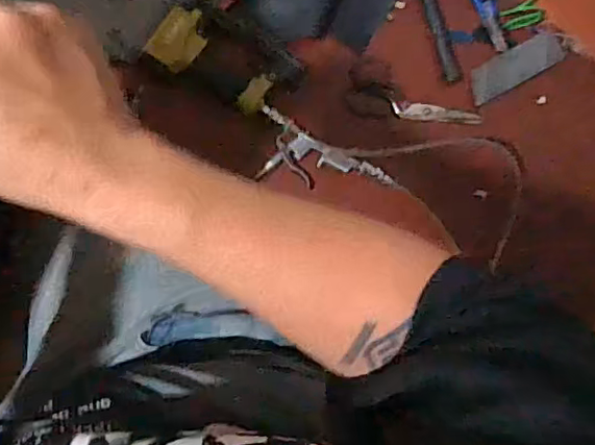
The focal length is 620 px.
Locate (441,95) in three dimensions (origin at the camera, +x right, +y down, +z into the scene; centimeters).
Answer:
(20.1, -17.8, 85.5)

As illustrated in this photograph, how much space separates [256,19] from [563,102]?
0.45 m

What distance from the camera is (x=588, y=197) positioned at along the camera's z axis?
0.87 metres

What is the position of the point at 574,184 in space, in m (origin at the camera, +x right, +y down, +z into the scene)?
(0.388, -0.054, 0.871)

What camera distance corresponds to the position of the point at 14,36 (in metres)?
0.26

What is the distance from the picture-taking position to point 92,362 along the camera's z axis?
512mm

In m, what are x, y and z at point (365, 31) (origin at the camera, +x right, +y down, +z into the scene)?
(0.094, -0.264, 0.839)

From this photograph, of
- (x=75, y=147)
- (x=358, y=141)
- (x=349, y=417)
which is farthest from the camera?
(x=358, y=141)

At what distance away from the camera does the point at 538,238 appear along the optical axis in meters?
0.86

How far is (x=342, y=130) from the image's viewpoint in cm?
83.9

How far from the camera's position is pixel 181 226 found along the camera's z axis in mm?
306

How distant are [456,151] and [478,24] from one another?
18.3 cm

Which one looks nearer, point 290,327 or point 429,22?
point 290,327

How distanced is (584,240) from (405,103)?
1.012 ft

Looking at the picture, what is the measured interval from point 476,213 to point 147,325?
505 millimetres

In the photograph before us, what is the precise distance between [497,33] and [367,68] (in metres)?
0.19

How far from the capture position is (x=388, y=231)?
327mm

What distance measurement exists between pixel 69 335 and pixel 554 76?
71.4cm

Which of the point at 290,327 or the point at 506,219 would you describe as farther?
the point at 506,219

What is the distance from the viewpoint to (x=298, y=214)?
32.2cm

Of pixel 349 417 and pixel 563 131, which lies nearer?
pixel 349 417

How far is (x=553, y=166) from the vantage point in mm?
861

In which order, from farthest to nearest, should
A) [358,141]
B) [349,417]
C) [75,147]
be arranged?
[358,141] → [349,417] → [75,147]
